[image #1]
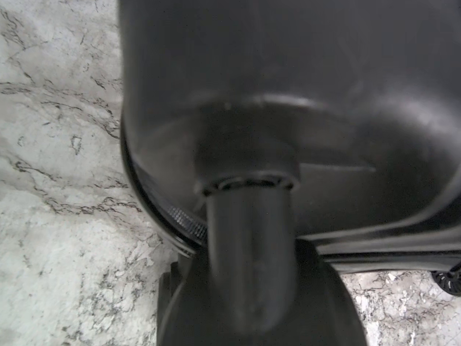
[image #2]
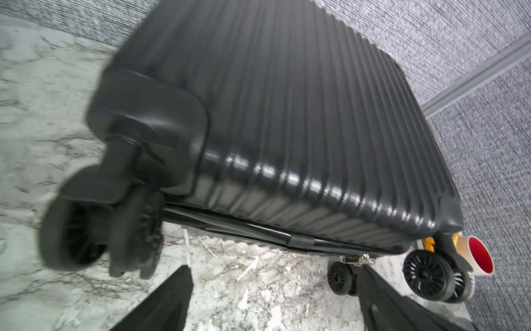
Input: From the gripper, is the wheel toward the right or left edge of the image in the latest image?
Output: right
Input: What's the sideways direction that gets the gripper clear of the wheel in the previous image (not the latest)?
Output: left
